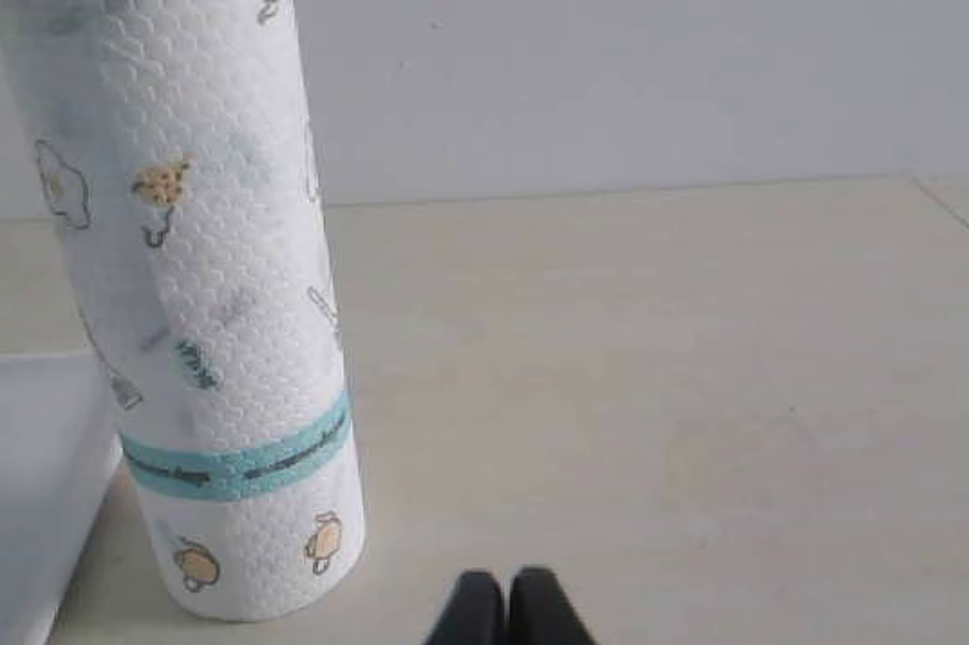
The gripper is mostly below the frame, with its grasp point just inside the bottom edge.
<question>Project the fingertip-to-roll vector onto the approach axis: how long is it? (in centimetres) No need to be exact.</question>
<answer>It's 16 centimeters.</answer>
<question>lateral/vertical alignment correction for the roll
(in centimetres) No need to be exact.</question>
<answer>9 centimeters left and 0 centimeters up should do it.</answer>
